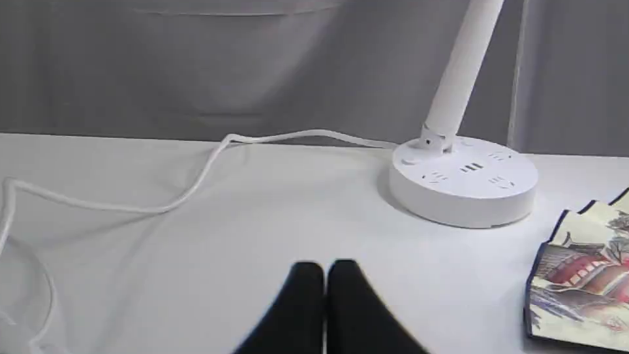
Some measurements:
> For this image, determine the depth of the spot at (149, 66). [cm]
about 142.5 cm
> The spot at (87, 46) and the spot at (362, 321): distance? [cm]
about 147.7 cm
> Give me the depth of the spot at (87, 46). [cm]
about 141.8 cm
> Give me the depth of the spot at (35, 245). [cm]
about 49.8 cm
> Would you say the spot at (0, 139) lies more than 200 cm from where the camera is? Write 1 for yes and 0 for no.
0
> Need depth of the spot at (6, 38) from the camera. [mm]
about 1420 mm
